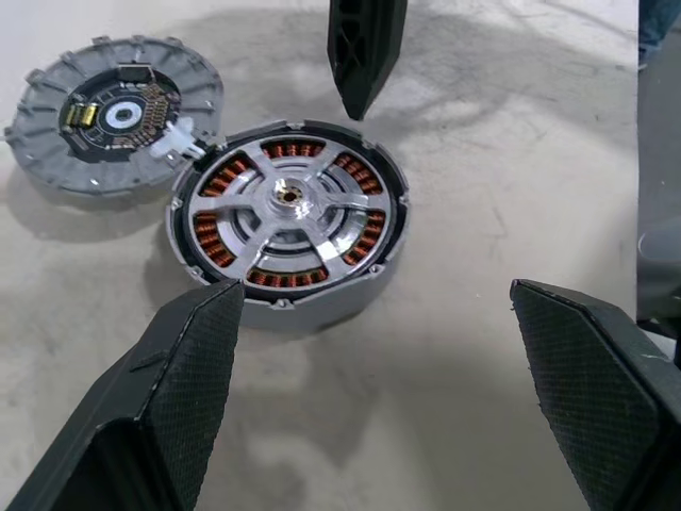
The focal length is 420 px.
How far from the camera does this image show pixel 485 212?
0.183m

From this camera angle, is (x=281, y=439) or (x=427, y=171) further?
(x=427, y=171)

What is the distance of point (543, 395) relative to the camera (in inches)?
3.54

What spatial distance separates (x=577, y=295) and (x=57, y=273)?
0.182m

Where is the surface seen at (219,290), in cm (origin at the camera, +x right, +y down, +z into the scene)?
(-2.7, 0.7, 9.2)

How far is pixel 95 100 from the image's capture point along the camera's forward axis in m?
0.187

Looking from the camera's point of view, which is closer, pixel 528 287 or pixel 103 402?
pixel 103 402

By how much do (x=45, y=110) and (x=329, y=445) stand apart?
181 millimetres

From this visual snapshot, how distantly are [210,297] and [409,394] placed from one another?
0.082 meters

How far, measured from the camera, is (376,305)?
15.7cm

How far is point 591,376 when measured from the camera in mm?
71

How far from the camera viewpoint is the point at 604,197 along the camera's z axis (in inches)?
7.45

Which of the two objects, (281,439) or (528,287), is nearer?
(528,287)

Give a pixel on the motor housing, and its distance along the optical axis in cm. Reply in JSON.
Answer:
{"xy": [286, 218], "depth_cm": 15.3}

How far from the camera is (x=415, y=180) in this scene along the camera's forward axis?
7.59 inches

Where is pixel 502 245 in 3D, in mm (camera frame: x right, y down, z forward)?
(67, -5, 174)

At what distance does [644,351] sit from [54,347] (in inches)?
6.84

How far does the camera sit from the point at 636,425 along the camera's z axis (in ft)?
0.198
